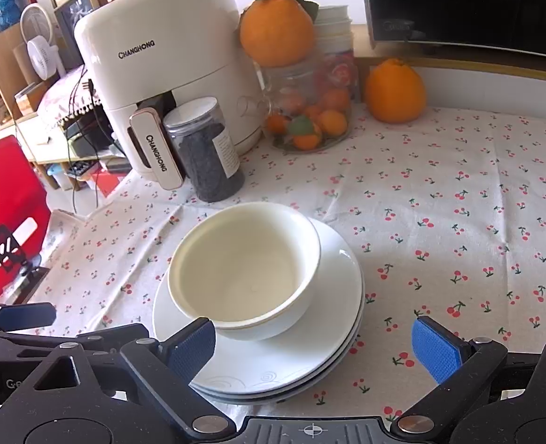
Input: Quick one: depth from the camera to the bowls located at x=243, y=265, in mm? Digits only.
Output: 291
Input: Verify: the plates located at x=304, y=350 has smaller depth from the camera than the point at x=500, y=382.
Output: No.
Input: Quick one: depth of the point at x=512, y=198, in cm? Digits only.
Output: 33.6
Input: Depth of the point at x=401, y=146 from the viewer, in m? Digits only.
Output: 0.455
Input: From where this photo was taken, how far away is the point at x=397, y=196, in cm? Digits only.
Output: 38.5
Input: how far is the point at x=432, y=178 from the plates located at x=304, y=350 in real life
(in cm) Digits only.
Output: 27.1
